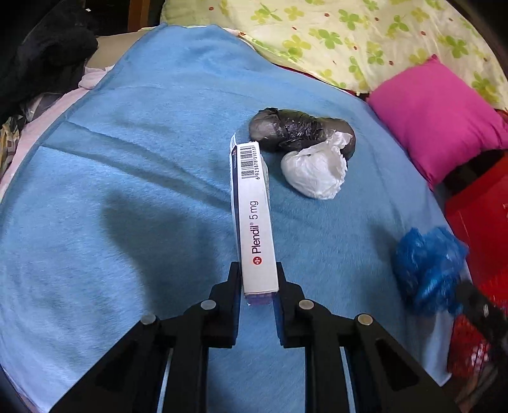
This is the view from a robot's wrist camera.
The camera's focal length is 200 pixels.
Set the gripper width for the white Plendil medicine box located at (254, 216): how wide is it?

It measures about 18 mm.

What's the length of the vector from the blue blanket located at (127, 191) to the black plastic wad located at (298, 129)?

roughly 168 mm

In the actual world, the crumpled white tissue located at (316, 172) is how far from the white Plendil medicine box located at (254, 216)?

roughly 76 mm

